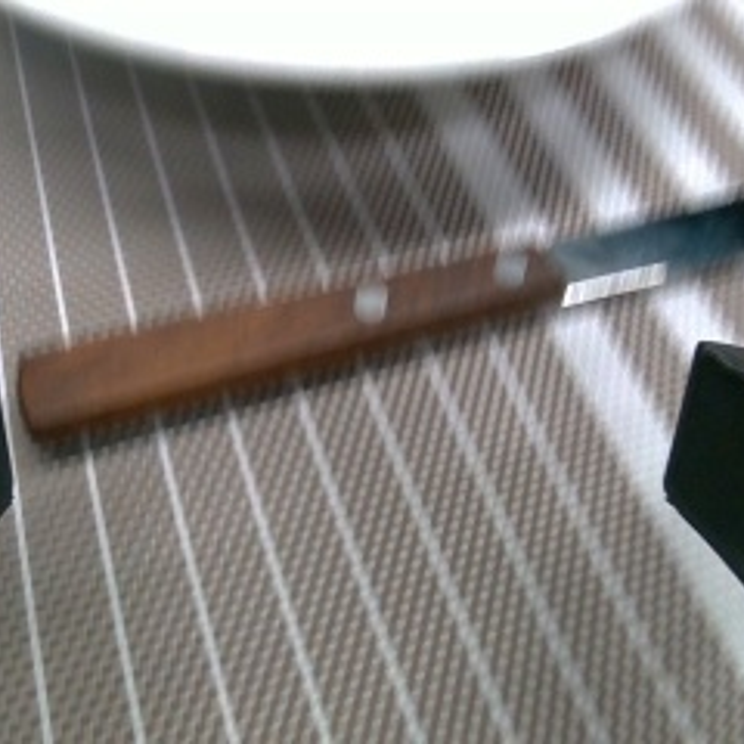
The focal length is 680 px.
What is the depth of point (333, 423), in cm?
11.9
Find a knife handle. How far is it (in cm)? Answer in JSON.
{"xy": [128, 376], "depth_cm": 11.8}
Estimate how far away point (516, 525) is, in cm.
11.2
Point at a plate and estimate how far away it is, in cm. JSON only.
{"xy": [277, 38], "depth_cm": 11.8}
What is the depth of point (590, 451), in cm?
11.7
